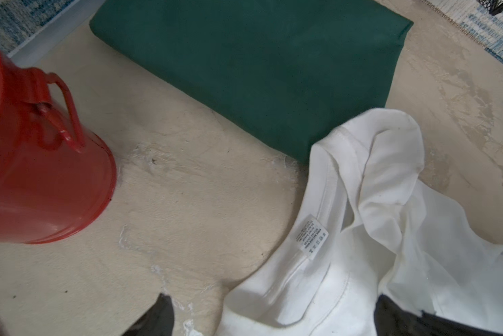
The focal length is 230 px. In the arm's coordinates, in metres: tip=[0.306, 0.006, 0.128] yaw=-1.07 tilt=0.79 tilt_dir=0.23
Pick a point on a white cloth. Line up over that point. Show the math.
White cloth: at (296, 333)
Going straight down, the gripper lands at: (237, 275)
Error right in the image ≈ 0.047 m
Error up in the image ≈ -0.041 m
Image right, in the arm's axes = (cos(yaw), sin(yaw)) = (cos(-1.07), sin(-1.07)) = (0.480, -0.877)
Image up, in the arm's axes = (-sin(yaw), cos(yaw)) = (0.877, 0.480)
Move = error right × image right + error up × image up = 0.047 × (0.480, -0.877) + (-0.041) × (0.877, 0.480) = (-0.013, -0.061) m
Target = tip + move = (0.306, 0.006) + (-0.013, -0.061) = (0.293, -0.055) m
Length of the move = √((-0.013)² + (-0.061)²) = 0.062 m
Already lined up (within 0.02 m)? 0.062 ≥ 0.02, so no
